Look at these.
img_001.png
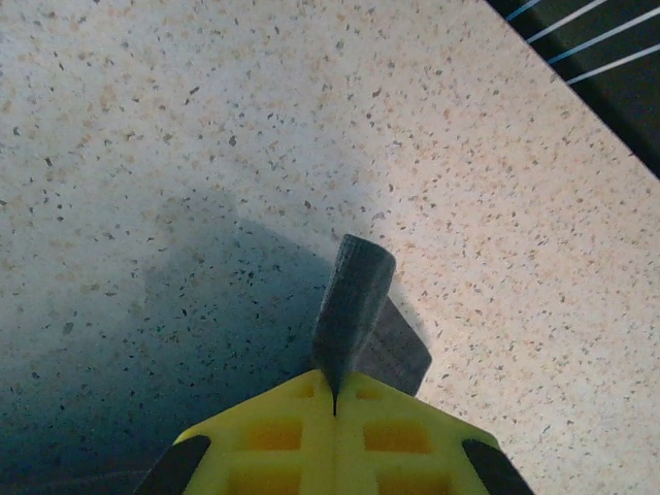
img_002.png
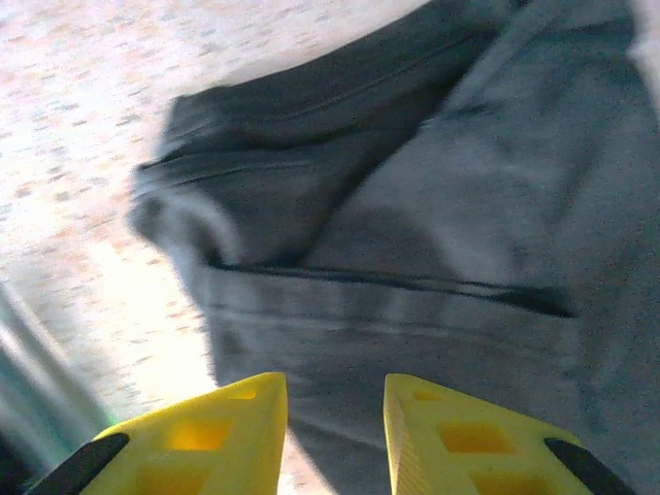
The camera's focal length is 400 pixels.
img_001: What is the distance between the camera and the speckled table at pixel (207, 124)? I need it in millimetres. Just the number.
176
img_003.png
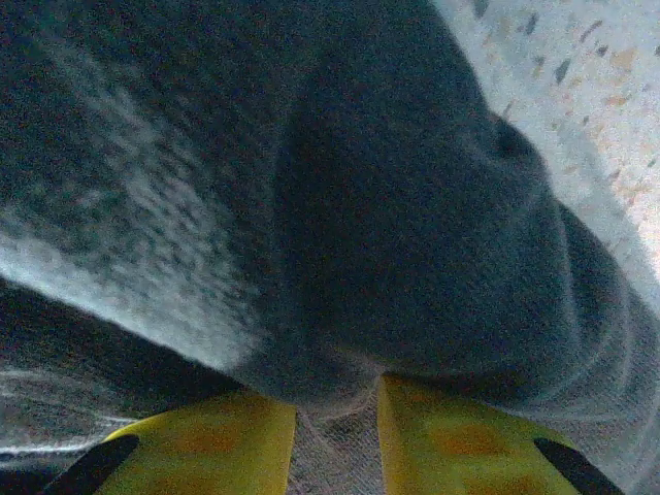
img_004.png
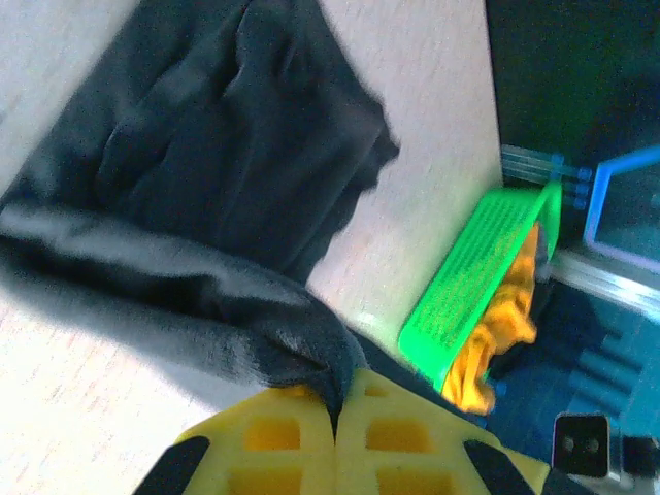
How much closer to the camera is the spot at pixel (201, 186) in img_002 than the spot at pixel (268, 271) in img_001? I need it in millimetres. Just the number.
37
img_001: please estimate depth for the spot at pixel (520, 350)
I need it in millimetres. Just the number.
236
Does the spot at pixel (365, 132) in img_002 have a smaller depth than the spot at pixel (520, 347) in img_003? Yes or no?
no
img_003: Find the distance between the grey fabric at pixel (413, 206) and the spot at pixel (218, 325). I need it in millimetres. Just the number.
35
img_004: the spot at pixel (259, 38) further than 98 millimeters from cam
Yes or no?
yes
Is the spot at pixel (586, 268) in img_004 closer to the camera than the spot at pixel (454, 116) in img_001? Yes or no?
no
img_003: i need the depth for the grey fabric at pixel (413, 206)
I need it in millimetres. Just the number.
61
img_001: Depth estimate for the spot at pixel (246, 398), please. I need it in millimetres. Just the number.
189
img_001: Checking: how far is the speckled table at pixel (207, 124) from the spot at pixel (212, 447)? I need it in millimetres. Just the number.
147
